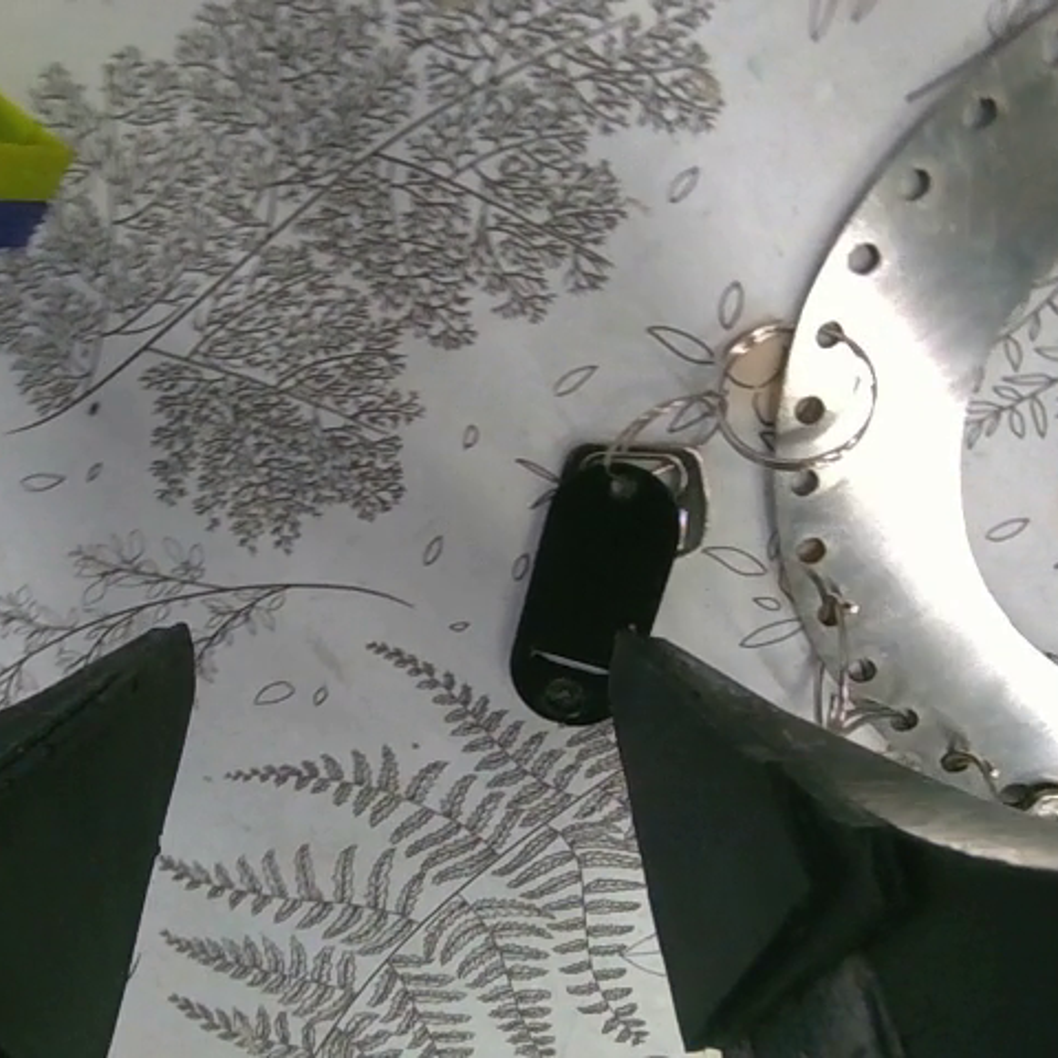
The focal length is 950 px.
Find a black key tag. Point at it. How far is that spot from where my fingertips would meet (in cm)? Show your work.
Where the fingertips would meet: pixel (393, 658), depth ≈ 14.9 cm
Black key tag: pixel (613, 516), depth ≈ 15.5 cm
Ahead = object depth - fingertip depth = 15.5 - 14.9 = 0.6 cm
Right of the fingertips ≈ 3.6 cm
Down from the fingertips ≈ -2.2 cm
Distance = sqrt(ahead^2 + right^2 + down^2) = sqrt(0.6^2 + 3.6^2 + (-2.2)^2) = 4.3 cm
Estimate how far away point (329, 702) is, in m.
0.181
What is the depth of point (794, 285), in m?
0.142
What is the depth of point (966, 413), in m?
0.143
